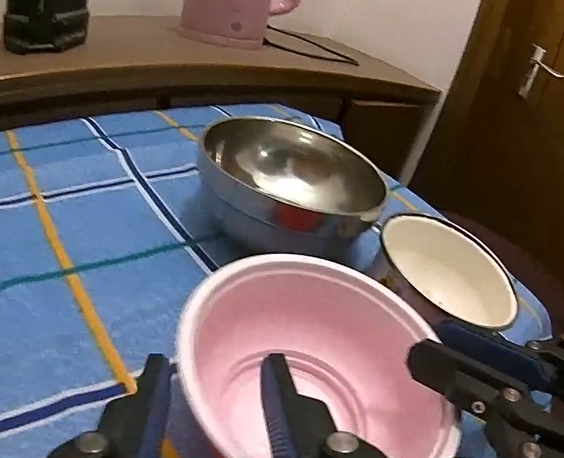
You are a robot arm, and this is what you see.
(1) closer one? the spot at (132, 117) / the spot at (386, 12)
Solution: spot at (132, 117)
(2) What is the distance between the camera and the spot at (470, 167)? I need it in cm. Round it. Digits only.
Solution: 106
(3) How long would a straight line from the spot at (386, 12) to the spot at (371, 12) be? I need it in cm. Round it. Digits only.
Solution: 5
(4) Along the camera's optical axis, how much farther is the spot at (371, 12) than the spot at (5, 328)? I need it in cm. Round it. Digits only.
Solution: 80
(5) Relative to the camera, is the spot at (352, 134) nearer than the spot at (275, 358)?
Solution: No
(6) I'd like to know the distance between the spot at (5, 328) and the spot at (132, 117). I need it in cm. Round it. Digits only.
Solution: 28
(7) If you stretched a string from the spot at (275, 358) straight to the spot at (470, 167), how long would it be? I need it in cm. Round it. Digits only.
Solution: 112
